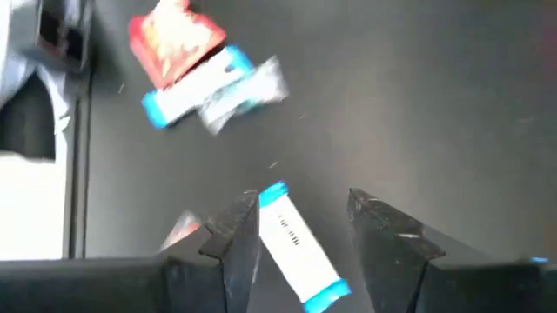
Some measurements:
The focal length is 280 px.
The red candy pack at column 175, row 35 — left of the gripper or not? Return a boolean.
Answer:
True
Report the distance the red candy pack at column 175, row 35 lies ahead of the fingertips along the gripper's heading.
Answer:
17.6 cm.
